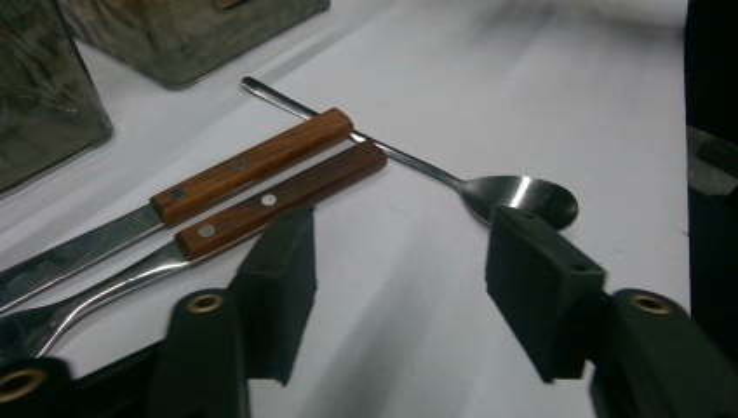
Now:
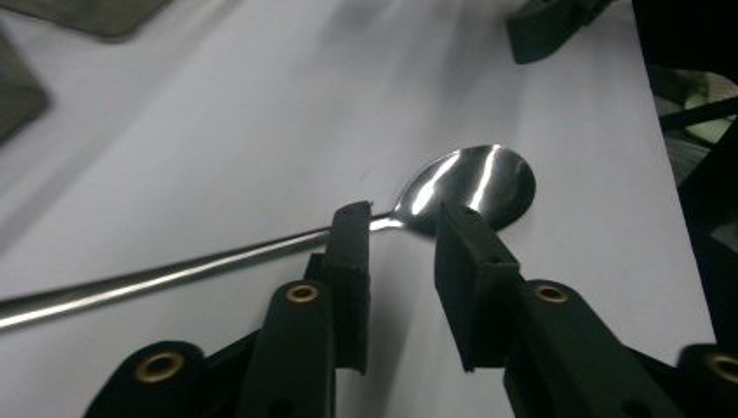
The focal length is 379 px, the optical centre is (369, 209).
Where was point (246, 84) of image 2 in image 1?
[424, 19]
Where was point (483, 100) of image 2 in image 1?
[564, 54]
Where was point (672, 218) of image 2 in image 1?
[678, 127]
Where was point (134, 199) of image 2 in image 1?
[371, 50]
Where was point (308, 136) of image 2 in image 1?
[459, 47]
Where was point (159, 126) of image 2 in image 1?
[380, 26]
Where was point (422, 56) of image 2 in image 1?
[528, 28]
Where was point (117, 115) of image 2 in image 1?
[359, 18]
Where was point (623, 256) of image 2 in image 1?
[639, 133]
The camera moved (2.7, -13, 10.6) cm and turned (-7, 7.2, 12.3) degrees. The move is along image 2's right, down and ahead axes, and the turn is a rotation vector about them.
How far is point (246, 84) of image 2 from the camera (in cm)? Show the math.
Match in image 1: (424, 19)
Lens distortion: small
Corrected for the turn = (424, 19) rotated by (7, -7.2, -12.3) degrees = (329, -45)
Parallax in y = -45 − 84 = -129 px
Pixels from centre = -45 − 209 = -254 px
Depth = (focal length × move down − pixels from centre × move ahead) / parallax = (379 × (-13) − (-254) × 10.6) / (-129) = (-4927 − (-2692.4)) / (-129) = -2234.6 / (-129) = 17.3 cm
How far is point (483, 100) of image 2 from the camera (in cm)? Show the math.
Match in image 1: (564, 54)
Lens distortion: small
Corrected for the turn = (564, 54) rotated by (7, -7.2, -12.3) degrees = (476, -28)
Parallax in y = -28 − 100 = -128 px
Pixels from centre = -28 − 209 = -237 px
Depth = (focal length × move down − pixels from centre × move ahead) / parallax = (379 × (-13) − (-237) × 10.6) / (-128) = (-4927 − (-2512.2)) / (-128) = -2414.8 / (-128) = 18.9 cm
